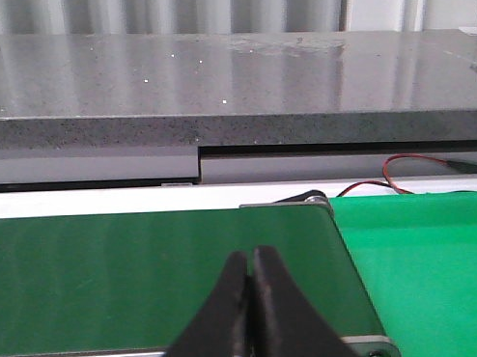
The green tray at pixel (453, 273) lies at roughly 42.1 centimetres from the camera.
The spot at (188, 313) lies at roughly 29.1 centimetres from the camera.
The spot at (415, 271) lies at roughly 42.6 centimetres from the camera.
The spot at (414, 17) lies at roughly 98.7 centimetres from the camera.
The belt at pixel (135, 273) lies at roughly 32.6 centimetres from the camera.
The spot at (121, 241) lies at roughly 36.1 centimetres from the camera.
